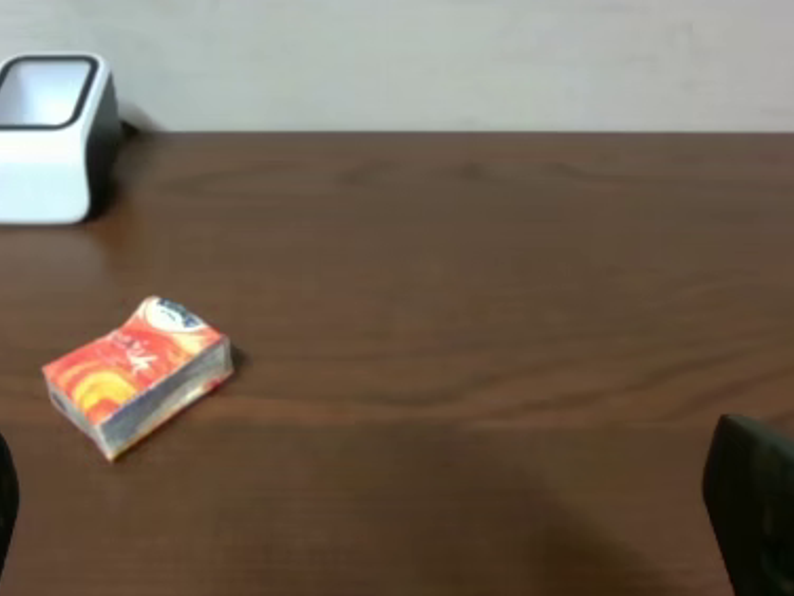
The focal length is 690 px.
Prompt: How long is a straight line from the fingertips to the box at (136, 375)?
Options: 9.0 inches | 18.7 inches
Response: 9.0 inches

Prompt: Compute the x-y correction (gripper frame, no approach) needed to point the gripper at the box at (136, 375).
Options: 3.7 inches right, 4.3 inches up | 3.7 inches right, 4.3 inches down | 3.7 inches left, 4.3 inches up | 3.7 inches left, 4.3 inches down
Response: 3.7 inches left, 4.3 inches down

